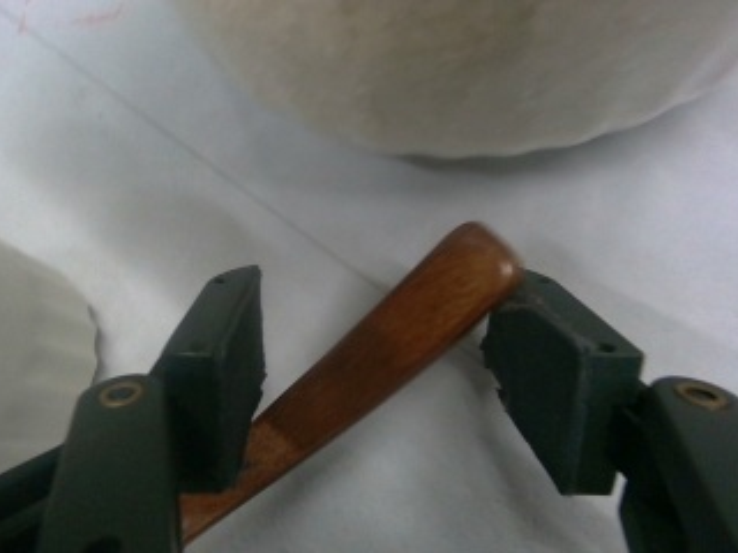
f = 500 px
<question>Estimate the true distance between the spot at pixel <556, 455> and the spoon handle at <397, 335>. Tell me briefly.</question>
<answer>roughly 3.1 cm</answer>
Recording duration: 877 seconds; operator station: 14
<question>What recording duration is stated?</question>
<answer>The stated recording duration is 877 seconds.</answer>
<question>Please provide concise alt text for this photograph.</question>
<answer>A smooth brown handle lies between the dark jaws of a gripper above a white surface, with pale, wavy-edged objects nearby.</answer>
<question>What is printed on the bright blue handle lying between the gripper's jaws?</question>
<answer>The handle is brown, not blue.</answer>
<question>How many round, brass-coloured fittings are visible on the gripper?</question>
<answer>There are two round, brass-coloured fittings visible.</answer>
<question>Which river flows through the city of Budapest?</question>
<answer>The Danube</answer>
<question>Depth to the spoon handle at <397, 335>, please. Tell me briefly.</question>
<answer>About 8.9 cm.</answer>
